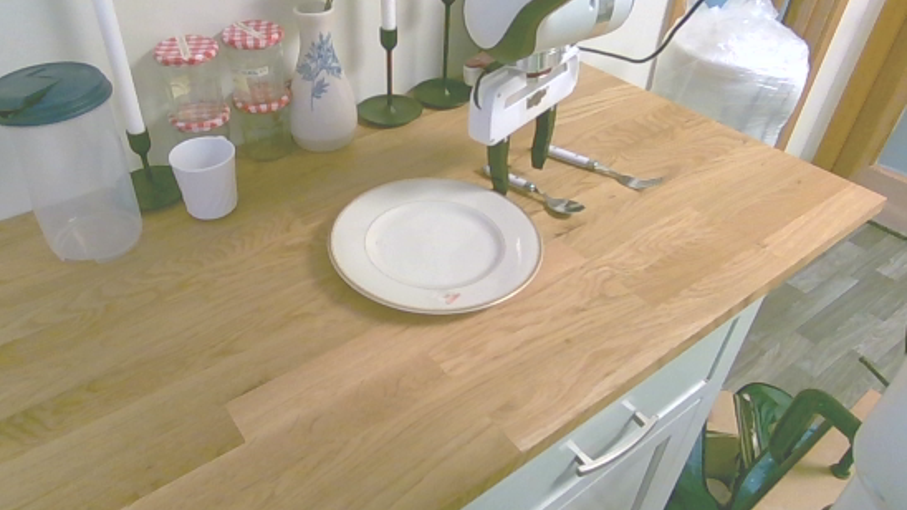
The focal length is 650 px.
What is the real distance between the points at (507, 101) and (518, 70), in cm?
3.9
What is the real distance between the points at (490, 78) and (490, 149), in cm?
10.8
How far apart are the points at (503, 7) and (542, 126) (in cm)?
30.4
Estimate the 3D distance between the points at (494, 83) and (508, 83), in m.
0.02
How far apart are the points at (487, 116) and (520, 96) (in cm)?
6.5
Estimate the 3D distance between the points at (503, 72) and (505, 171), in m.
0.13
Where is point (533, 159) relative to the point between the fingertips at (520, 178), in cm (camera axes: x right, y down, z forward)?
2.3, -2.7, 2.0
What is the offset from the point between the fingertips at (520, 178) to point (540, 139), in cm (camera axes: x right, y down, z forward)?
2.6, -5.2, -0.5
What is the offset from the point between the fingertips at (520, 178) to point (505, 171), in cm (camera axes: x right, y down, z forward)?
-3.2, -0.5, -5.8
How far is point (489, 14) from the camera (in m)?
0.62
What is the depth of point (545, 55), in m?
0.76
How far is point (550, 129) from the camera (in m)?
0.89
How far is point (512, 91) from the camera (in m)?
0.78
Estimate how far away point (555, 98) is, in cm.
85.5
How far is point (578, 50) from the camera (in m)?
0.84
